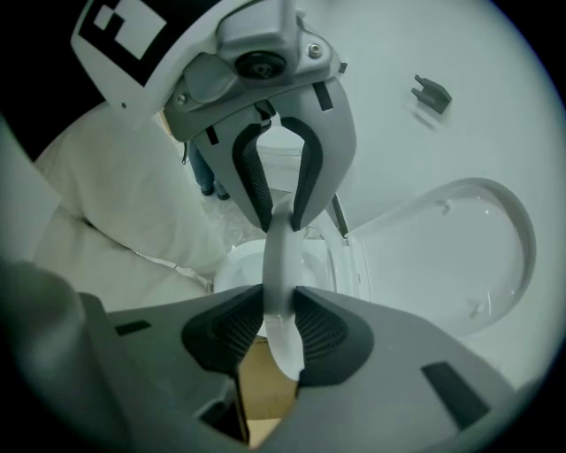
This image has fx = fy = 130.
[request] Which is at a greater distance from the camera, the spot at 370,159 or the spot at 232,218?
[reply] spot at 232,218
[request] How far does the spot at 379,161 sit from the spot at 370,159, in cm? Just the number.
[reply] 7.6
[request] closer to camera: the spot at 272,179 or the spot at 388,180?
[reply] spot at 388,180
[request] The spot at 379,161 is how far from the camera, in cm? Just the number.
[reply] 61.8
